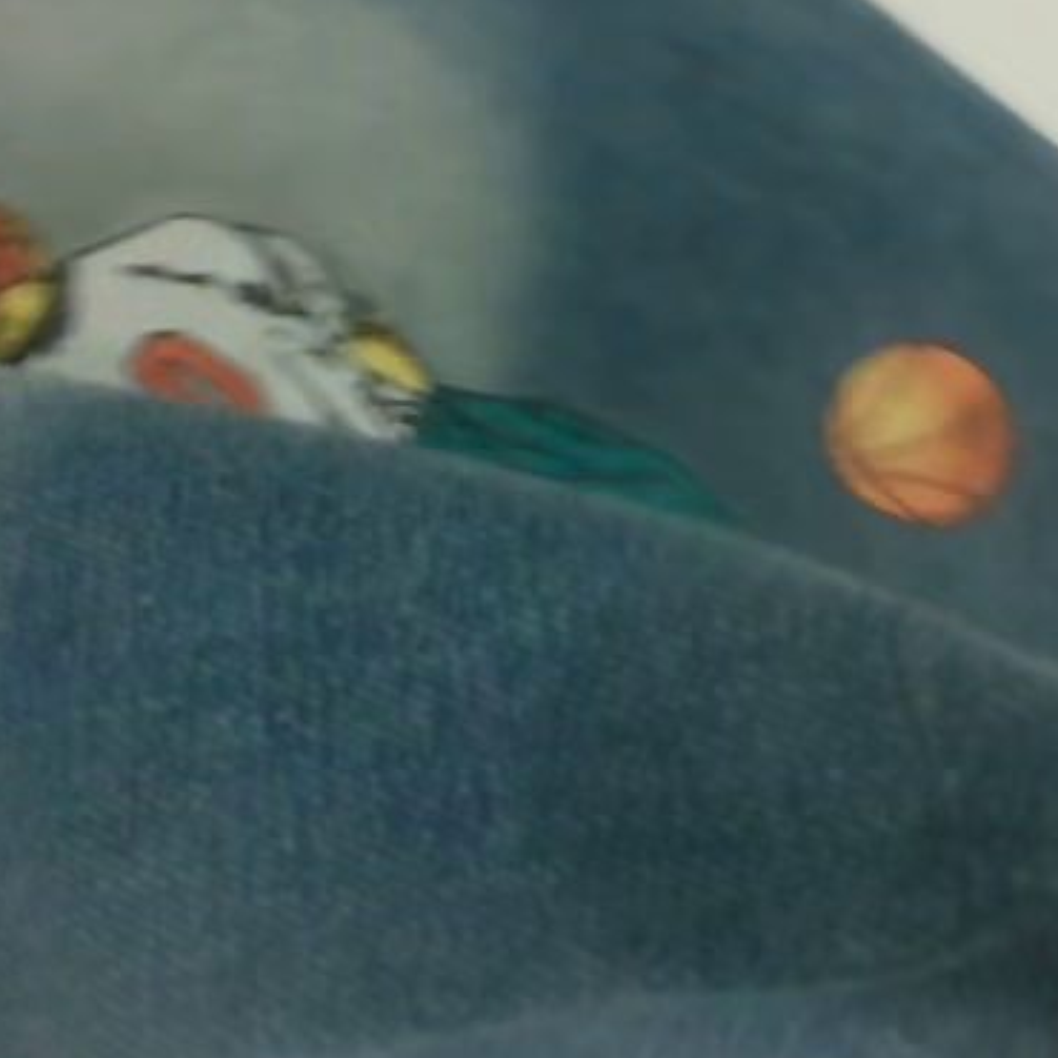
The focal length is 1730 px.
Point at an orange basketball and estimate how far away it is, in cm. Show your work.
Location: (919, 433)
Endpoints: (824, 434), (1013, 434)
Size in the image = 1013 - 824 = 189 px
Actual size ~ 3.1 cm
Distance from the camera = focal length * actual size / size in the image = 1730 * 3.1 / 189 = 28.4 cm
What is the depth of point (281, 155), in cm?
29.7
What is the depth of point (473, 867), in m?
0.124
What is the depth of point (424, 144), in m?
0.298
